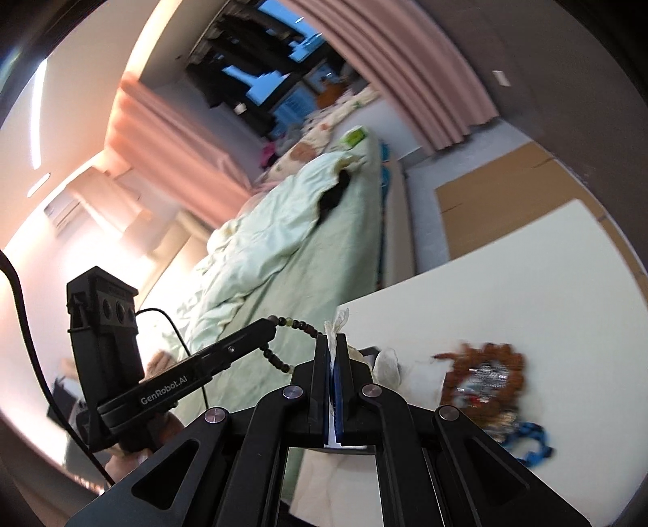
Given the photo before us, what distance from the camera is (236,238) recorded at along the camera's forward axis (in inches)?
53.25

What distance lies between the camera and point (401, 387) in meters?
0.273

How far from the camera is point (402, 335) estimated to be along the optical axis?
321 mm

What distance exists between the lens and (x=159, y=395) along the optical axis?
4.03 inches

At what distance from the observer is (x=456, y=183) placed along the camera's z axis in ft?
3.804

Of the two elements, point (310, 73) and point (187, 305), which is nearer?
point (187, 305)

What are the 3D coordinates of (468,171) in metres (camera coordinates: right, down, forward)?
(0.782, -0.596, 1.132)

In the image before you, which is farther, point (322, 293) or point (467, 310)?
point (322, 293)

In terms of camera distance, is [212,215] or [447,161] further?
[212,215]

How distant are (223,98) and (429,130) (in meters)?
1.751

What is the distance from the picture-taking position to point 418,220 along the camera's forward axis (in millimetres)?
1236

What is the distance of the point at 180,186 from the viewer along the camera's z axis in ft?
6.728

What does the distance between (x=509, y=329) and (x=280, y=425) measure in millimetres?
255

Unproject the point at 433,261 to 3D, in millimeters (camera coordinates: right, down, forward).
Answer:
(448, -74, 991)

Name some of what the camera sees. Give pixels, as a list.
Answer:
- bracelet [297,324]
- thin white pouch [331,337]

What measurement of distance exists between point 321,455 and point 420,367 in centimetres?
17.8

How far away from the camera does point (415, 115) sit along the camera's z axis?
123.7 cm

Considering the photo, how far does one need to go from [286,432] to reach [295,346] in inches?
17.27
